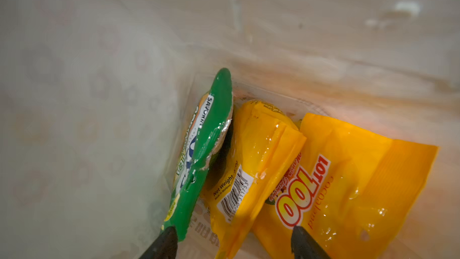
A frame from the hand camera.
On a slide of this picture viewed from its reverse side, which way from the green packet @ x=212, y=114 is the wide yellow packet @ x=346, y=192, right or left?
left
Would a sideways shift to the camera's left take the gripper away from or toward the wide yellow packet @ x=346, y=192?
away from
